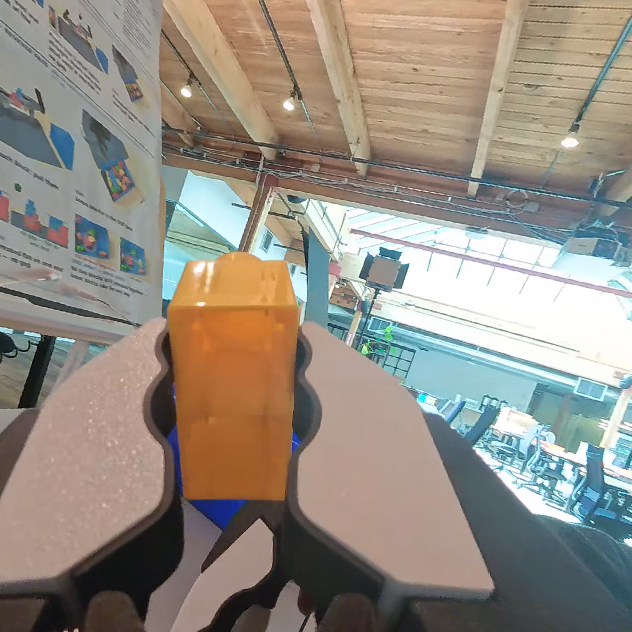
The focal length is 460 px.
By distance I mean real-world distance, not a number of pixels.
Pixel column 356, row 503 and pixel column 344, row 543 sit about 8 millimeters from each other.
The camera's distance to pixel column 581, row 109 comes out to 4212 millimeters.
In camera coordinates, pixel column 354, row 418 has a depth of 92 millimeters.
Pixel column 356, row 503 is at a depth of 73 millimeters.
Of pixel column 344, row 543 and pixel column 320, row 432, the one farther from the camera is pixel column 320, row 432.
